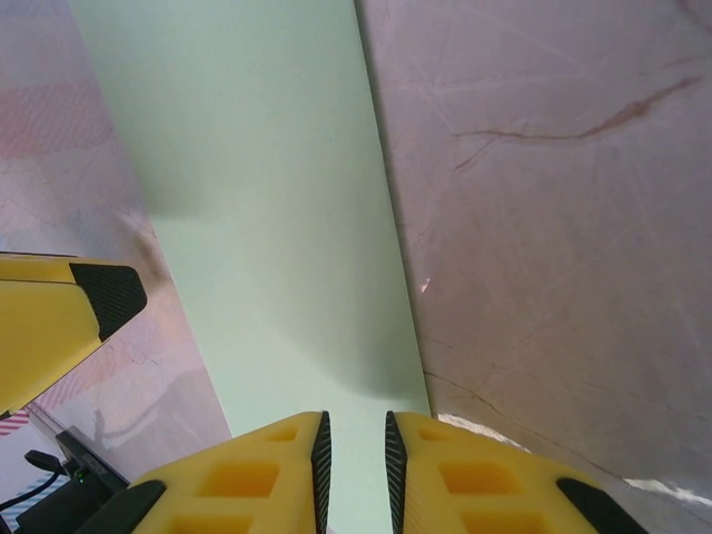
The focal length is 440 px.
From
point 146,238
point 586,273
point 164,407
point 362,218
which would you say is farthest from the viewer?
point 164,407

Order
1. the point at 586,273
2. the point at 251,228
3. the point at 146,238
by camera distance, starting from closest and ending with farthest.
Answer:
1. the point at 586,273
2. the point at 251,228
3. the point at 146,238

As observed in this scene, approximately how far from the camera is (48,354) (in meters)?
0.102

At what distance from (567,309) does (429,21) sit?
1.92 inches

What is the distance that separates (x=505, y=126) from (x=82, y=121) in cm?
14.3

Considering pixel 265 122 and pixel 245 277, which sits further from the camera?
pixel 245 277

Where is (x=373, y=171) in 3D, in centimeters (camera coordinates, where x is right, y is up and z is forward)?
(0.4, 1.8, 8.1)

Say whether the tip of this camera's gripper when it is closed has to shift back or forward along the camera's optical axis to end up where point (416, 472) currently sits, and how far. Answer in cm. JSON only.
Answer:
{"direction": "back", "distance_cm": 2.8}

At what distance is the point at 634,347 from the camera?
65mm

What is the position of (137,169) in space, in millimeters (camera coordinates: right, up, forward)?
(-67, 31, 136)

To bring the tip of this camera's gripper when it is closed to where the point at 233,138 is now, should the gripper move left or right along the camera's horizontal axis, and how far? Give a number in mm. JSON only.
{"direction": "left", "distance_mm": 29}

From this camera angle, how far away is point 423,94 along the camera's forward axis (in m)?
0.069

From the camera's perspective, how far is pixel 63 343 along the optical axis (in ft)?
0.344

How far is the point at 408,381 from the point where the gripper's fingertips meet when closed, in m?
0.016

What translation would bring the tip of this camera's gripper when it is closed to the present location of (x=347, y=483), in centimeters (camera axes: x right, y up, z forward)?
(-0.2, -3.1, 4.1)

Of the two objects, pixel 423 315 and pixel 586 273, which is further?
pixel 423 315

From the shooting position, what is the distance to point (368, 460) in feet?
0.399

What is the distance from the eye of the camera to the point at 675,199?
0.054m

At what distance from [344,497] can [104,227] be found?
0.135 meters

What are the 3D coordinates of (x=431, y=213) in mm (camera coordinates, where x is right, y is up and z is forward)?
(14, 10, 77)

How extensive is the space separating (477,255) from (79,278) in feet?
0.439

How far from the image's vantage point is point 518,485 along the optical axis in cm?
6.2

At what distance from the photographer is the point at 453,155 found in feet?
0.231

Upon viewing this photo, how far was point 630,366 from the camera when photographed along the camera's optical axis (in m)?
0.066

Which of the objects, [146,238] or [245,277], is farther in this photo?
[146,238]

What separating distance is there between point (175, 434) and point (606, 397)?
0.211m
